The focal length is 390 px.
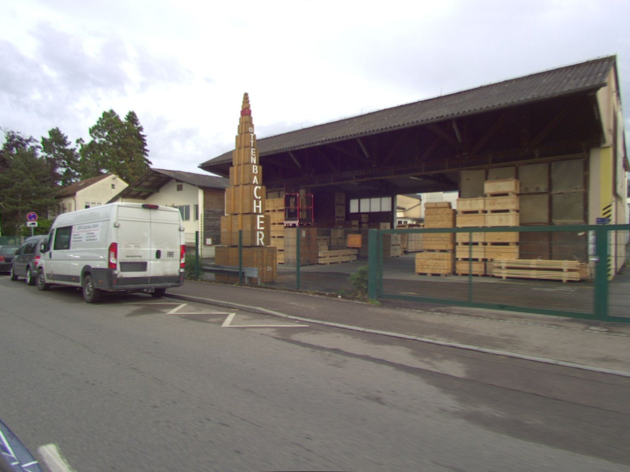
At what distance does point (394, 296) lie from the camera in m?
9.82

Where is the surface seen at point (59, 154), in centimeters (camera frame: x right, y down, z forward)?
(-4672, -1445, 7100)

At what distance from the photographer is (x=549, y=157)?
45.9ft

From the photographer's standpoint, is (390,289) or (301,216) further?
(301,216)

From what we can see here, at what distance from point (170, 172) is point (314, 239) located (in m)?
14.4

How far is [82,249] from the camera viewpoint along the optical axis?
10.3 meters

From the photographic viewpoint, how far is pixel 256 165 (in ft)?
44.7

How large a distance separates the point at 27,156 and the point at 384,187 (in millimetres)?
43723

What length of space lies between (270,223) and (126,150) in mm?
61419

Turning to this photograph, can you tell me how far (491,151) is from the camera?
1530 cm

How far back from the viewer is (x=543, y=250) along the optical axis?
14.3 meters

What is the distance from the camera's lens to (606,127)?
12.9 m

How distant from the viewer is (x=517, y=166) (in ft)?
48.1

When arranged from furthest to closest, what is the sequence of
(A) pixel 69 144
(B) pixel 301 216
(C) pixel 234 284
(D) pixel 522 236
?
1. (A) pixel 69 144
2. (B) pixel 301 216
3. (D) pixel 522 236
4. (C) pixel 234 284

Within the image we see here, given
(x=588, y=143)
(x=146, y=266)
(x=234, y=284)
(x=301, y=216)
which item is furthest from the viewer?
(x=301, y=216)

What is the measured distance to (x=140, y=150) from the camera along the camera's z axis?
2796 inches

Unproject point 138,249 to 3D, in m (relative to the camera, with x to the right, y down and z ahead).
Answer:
(-4.40, 0.32, 9.73)

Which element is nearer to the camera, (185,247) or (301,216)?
(185,247)

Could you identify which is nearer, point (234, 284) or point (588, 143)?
point (234, 284)

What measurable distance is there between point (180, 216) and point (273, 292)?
323 cm

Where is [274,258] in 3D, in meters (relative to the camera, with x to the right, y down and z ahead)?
(-1.41, 0.76, 13.60)

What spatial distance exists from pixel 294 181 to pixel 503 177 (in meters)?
11.2

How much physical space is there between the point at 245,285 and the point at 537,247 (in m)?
10.5
